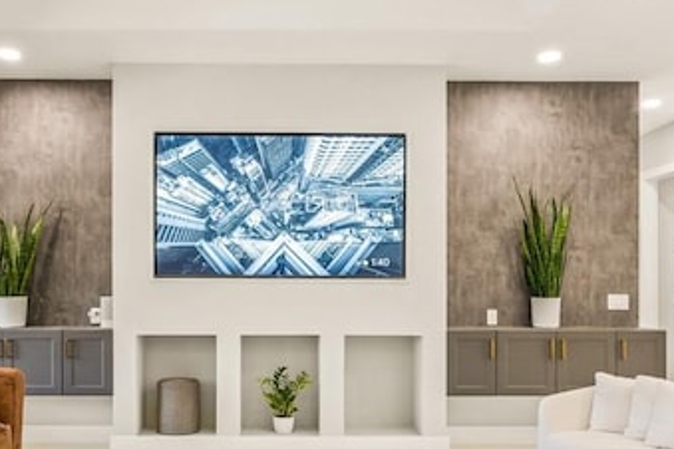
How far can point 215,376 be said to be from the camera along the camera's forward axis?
5075 mm

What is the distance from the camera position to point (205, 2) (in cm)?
439

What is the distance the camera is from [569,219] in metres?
5.58

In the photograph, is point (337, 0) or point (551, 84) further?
point (551, 84)

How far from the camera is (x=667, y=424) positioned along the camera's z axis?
134 inches

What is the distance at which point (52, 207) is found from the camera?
208 inches

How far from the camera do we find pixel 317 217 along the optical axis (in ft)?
16.5

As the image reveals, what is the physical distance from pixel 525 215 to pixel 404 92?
1396 mm

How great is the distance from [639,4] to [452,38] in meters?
1.08

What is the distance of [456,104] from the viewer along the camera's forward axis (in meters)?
5.67

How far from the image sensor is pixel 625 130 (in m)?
5.74

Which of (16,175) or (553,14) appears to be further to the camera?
(16,175)

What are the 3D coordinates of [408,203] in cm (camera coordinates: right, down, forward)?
(50, -14, 507)

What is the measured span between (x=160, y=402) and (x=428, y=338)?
1.99 meters

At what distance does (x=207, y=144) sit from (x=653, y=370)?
3.70m

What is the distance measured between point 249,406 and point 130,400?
902 millimetres

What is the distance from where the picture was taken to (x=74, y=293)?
17.3 ft

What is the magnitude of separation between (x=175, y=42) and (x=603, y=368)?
387 centimetres

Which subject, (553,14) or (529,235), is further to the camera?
(529,235)

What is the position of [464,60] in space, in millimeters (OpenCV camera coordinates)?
(890, -1154, 5159)

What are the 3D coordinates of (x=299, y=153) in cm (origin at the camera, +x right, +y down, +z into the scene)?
(-28, -50, 503)
